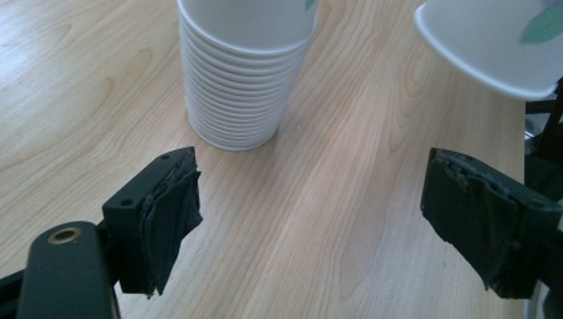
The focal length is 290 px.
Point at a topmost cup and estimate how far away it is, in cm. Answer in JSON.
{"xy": [266, 25], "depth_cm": 12.5}
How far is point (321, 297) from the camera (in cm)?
18.1
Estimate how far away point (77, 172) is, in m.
0.183
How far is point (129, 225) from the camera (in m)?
0.062
